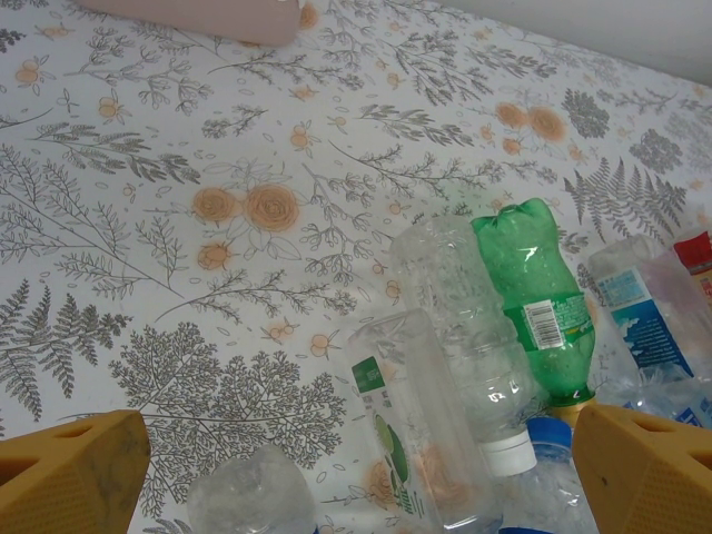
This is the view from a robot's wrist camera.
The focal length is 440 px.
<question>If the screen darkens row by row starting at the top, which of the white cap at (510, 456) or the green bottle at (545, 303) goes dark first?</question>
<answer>the green bottle</answer>
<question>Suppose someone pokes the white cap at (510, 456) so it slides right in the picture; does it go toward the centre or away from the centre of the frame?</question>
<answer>away from the centre</answer>
